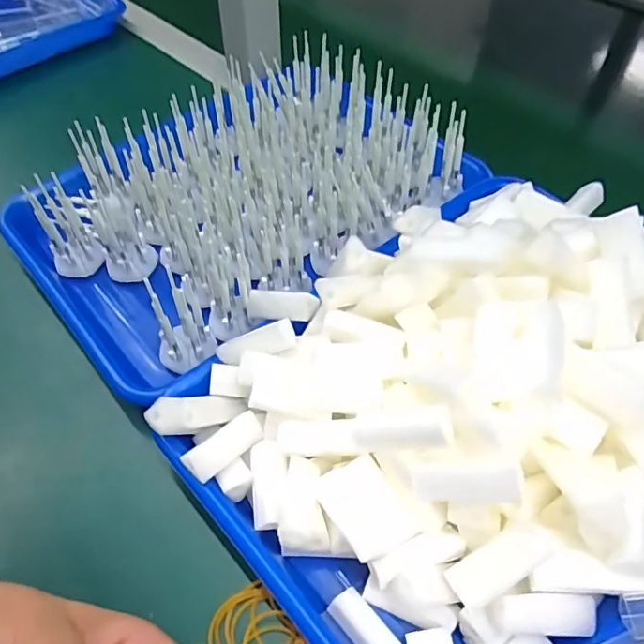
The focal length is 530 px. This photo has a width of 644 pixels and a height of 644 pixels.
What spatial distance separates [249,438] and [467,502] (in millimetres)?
117

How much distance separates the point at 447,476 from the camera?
236 millimetres

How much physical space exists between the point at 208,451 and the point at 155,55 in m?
0.55

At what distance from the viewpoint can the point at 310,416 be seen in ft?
0.92

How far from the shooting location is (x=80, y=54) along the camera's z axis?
0.66m

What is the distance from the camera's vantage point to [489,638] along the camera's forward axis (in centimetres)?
23.7

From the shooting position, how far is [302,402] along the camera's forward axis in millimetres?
285

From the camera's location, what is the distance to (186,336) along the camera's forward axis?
0.36m

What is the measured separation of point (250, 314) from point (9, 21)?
58.8 centimetres

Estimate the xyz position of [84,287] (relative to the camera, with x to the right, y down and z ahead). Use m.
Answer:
(-0.186, -0.024, 0.406)

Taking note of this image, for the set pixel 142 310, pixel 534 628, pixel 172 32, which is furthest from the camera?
pixel 172 32

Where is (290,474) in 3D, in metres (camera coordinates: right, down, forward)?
(-0.017, 0.081, 0.266)

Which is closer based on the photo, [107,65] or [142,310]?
[142,310]

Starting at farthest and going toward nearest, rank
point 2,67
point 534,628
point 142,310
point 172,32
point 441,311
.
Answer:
point 172,32 > point 2,67 > point 142,310 > point 441,311 > point 534,628

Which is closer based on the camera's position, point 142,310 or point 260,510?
point 260,510

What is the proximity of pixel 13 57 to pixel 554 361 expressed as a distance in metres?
0.67

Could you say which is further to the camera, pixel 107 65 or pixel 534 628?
pixel 107 65

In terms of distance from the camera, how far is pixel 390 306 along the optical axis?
0.972 feet

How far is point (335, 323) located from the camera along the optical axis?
292 mm

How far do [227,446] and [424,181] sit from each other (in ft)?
0.87

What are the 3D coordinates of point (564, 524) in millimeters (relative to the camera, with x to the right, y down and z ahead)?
(112, 96, 249)

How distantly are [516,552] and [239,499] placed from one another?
139 mm

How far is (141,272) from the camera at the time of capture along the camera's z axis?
40.6 cm
